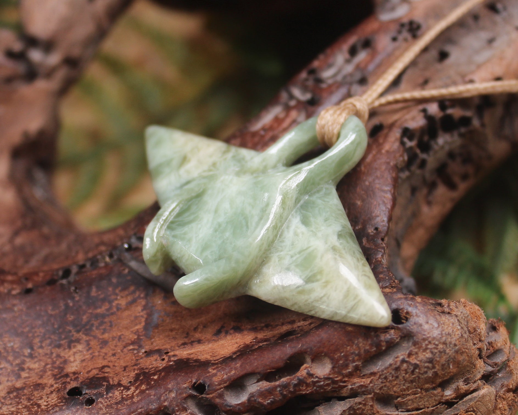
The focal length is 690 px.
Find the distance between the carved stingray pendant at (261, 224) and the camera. It's 99 mm away.
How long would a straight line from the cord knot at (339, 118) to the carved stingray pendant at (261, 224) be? Around 22 mm.
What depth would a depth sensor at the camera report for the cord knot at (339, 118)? I'd estimate 108 mm.
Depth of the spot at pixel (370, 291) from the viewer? Depth: 93 mm.
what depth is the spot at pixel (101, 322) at Somewhere near 110 mm.
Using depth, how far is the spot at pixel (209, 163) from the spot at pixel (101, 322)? About 31 mm apart.
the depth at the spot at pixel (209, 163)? I'd say 113 mm.
